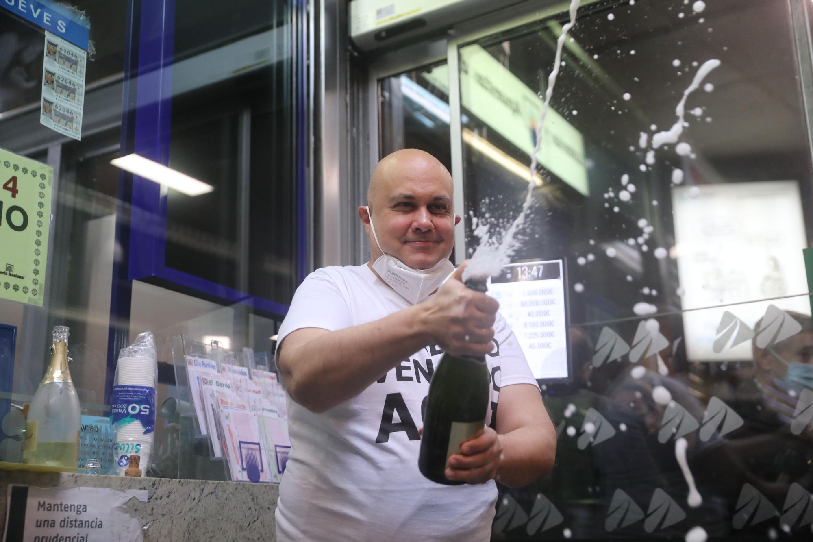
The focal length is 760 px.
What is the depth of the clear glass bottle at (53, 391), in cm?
145.0
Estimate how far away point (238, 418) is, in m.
1.906
